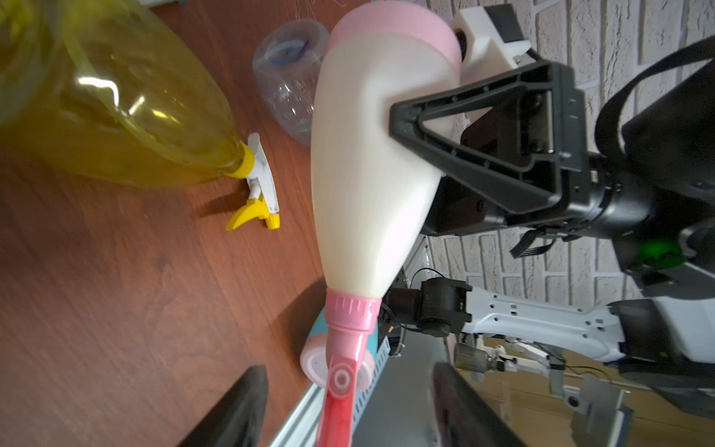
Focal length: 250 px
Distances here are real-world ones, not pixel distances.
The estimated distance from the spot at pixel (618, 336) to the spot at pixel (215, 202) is fifty-three centimetres.
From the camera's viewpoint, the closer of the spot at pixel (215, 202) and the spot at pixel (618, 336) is the spot at pixel (215, 202).
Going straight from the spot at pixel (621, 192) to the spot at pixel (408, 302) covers thirty-four centimetres.
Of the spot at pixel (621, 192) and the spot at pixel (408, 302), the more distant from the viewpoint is the spot at pixel (408, 302).
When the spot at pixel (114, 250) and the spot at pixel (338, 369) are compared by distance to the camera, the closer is the spot at pixel (338, 369).
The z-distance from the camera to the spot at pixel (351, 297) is twelve centimetres.
